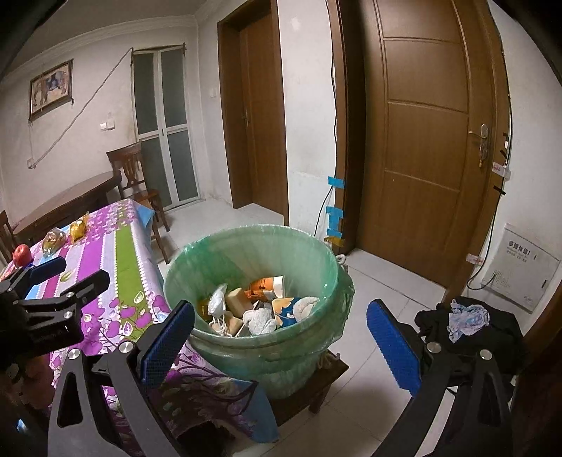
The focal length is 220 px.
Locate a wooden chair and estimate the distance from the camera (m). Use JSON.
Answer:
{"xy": [134, 172], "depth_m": 1.914}

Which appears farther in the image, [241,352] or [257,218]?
[257,218]

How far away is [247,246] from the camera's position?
15.56 inches

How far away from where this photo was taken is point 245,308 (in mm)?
373

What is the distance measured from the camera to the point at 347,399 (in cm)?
66.7

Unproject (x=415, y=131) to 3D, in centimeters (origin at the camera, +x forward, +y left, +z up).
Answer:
(94.3, -76.8, 60.9)

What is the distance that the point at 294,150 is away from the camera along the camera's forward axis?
1418 millimetres

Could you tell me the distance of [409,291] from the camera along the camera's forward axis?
1141 mm

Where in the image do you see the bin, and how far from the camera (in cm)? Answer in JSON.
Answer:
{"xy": [253, 246], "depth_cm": 39.6}

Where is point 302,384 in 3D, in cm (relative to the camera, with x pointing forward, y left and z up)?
(35.2, -4.4, -28.8)

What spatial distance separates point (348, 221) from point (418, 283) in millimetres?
640

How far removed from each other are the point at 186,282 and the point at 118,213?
38.3 cm

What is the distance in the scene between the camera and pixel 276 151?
1866 mm

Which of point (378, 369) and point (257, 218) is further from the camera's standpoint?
point (257, 218)

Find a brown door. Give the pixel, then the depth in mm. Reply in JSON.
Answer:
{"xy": [422, 158], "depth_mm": 978}

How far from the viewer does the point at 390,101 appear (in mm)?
967

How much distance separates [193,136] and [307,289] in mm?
2656

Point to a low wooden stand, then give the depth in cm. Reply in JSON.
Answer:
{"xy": [316, 383], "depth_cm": 36.9}

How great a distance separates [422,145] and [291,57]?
1004 mm

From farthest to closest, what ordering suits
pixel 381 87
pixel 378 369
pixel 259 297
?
pixel 381 87 > pixel 378 369 > pixel 259 297

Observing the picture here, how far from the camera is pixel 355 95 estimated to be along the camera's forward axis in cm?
100.4
